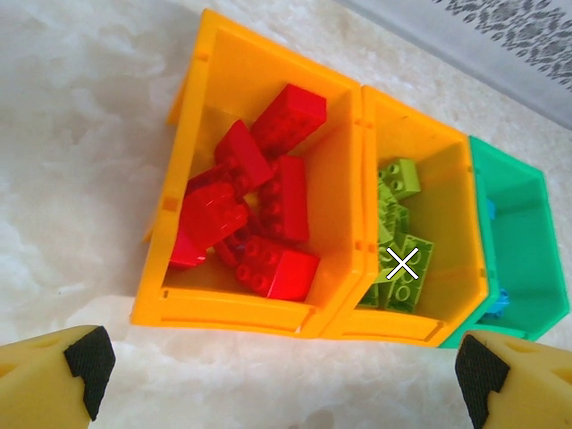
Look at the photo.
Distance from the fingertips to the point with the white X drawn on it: 20.3 centimeters.
